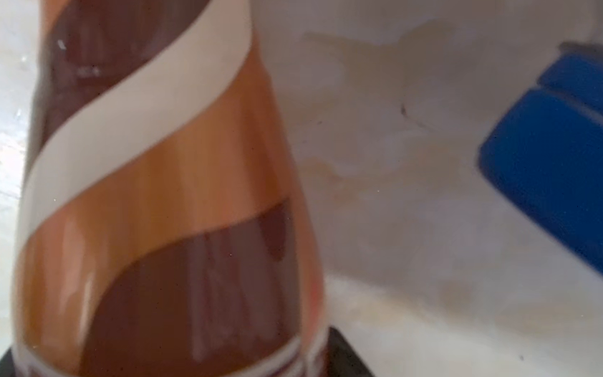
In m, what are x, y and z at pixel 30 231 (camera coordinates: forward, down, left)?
(0.061, 0.006, 0.037)

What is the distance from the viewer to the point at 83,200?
0.059 m

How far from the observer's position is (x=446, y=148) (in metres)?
0.115

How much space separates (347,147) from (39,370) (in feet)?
0.245

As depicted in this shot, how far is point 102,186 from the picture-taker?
0.059 m

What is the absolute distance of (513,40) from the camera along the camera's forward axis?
4.22 inches

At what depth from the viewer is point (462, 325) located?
0.132 metres

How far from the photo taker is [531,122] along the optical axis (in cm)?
8.3

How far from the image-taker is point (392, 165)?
0.382 feet

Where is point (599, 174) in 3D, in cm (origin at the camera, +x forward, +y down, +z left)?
(7.8, -0.3, -3.9)

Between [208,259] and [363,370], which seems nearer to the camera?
[208,259]

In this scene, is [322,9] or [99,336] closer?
[99,336]

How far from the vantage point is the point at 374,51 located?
106mm

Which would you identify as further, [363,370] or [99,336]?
[363,370]

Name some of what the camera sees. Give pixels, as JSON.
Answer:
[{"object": "bottle", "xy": [149, 119]}]

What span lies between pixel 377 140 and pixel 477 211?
1.02 inches
